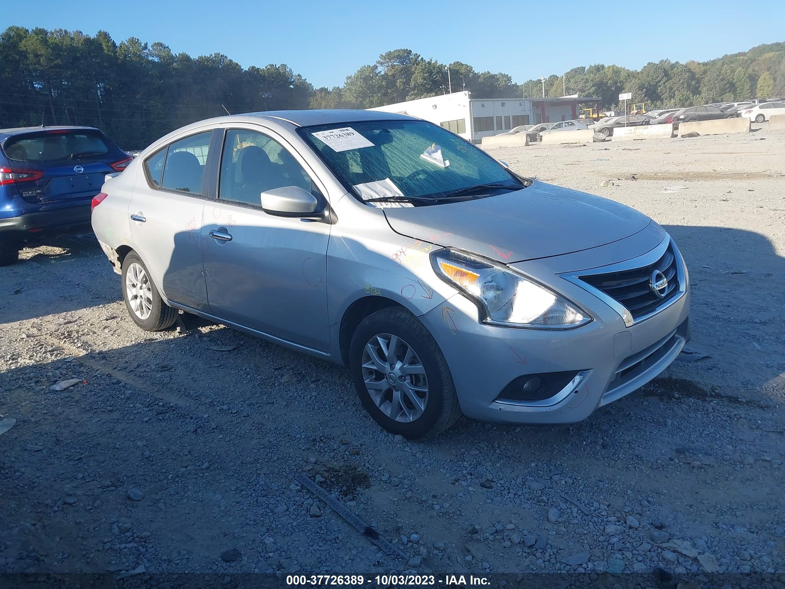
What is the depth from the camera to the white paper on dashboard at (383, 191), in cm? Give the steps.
Edges: (353, 186), (413, 205)
True size parallel to the image plane ≈ 37.8 cm
Apparent size = √((413 − 353)² + (205 − 186)²) = 63 px
Focal length ≈ 620 px
Depth = focal length × true size ÷ apparent size = 620 × 37.8 ÷ 63 = 372.0 cm
